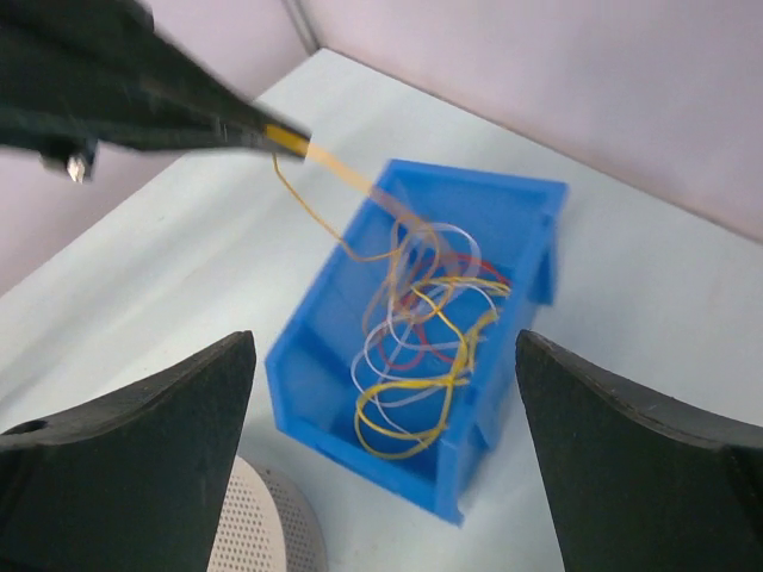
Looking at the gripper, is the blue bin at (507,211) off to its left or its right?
The blue bin at (507,211)? right.
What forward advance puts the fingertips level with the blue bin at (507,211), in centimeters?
About 20.2 cm, forward only.
